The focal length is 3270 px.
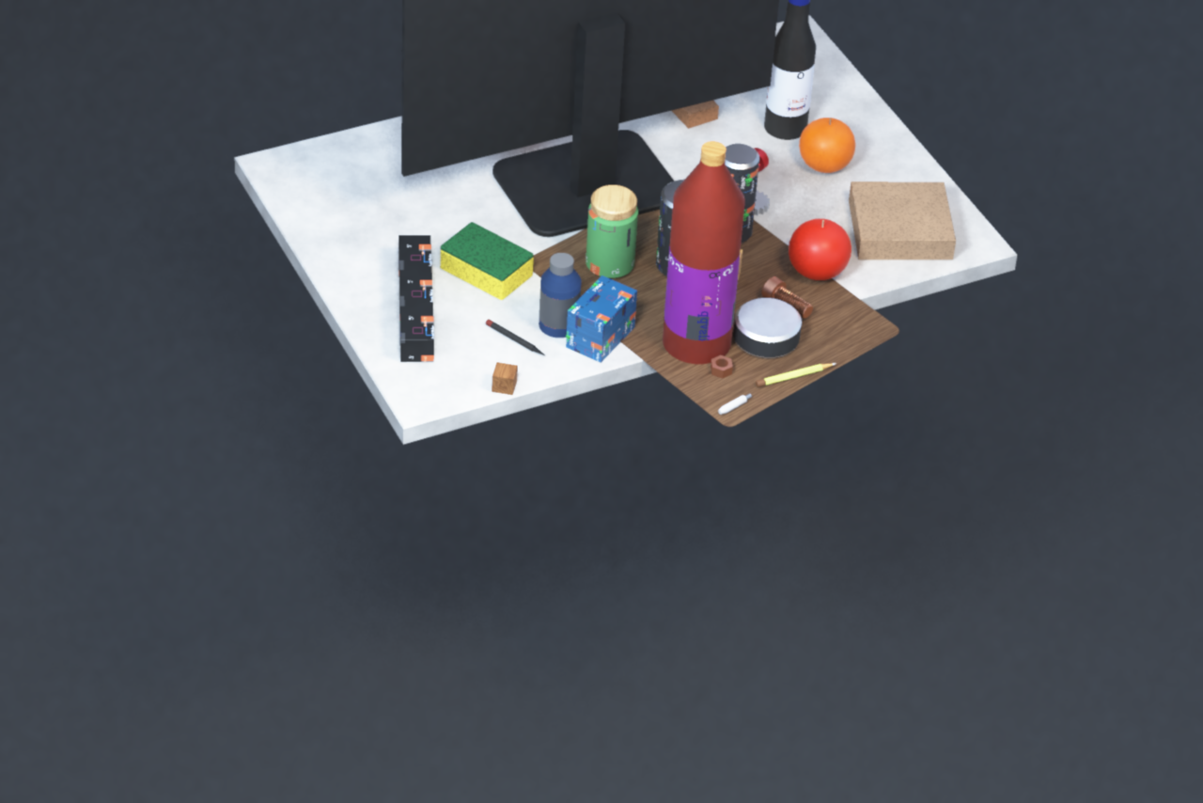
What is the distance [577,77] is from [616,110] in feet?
0.248

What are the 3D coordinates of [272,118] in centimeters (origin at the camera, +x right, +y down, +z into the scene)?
(-56.5, -48.4, 560.5)

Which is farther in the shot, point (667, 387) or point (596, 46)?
point (667, 387)

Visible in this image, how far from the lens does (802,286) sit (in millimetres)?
4268

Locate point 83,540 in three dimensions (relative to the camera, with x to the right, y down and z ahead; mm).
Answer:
(-766, 205, 4833)

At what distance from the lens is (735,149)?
13.971 feet

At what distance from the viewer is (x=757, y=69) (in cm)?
439.6

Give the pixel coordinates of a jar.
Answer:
(612,231)

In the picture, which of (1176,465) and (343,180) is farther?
(1176,465)

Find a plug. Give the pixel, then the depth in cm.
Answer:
(734, 403), 407.9 cm

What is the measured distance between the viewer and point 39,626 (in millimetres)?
4699

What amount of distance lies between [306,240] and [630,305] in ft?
1.495

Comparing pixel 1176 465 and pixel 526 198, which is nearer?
pixel 526 198

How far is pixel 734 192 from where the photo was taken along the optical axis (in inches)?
157.35

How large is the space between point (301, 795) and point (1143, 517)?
137.7cm

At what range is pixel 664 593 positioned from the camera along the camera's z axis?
15.770 ft

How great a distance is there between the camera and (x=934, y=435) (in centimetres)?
508.8

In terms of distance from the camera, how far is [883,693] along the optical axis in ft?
15.352

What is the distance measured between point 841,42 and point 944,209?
1.549 meters
